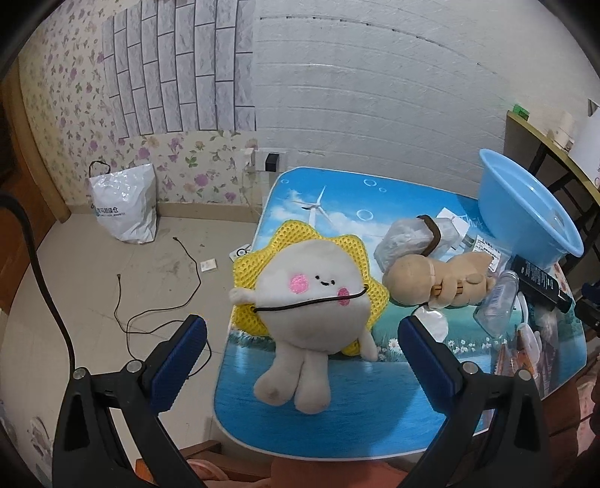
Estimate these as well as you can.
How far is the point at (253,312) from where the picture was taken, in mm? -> 141 mm.
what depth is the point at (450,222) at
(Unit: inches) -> Maybe 7.8 in.
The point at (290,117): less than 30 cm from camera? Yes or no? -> No.
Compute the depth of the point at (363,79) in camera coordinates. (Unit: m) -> I'd estimate 0.524 m.
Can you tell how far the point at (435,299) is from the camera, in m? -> It's roughly 0.164 m from the lens.
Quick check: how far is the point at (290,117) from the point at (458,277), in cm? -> About 68.0 cm apart.
